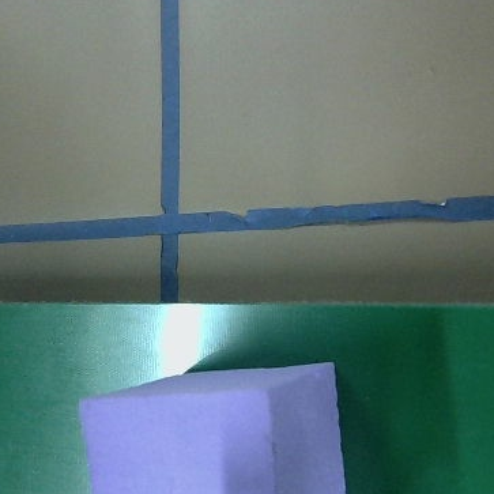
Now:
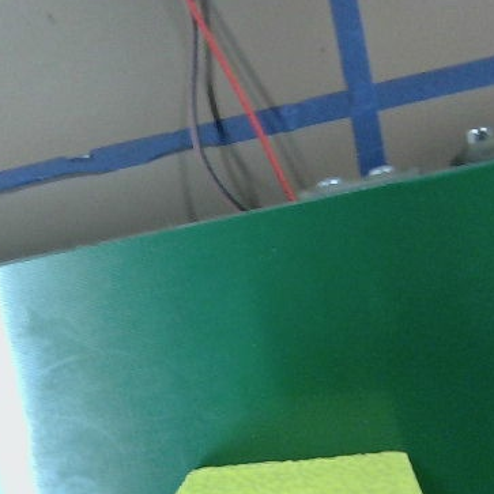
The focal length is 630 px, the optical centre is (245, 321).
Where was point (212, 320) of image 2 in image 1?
out of view
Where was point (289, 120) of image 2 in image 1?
out of view
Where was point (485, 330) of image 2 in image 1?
out of view
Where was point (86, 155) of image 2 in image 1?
[441, 203]
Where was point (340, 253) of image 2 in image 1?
out of view
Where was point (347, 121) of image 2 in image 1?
out of view
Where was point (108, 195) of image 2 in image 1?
[455, 243]
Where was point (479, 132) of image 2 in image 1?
out of view
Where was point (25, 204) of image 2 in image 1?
[371, 238]
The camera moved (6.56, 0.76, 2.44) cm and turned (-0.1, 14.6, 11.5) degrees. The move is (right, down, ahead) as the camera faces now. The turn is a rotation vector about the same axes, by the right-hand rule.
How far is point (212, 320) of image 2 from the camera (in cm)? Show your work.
Match in image 1: out of view, so can't triangulate
Estimated depth ≈ 18.0 cm
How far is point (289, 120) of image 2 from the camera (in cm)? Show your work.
Match in image 1: out of view, so can't triangulate
Estimated depth ≈ 24.0 cm
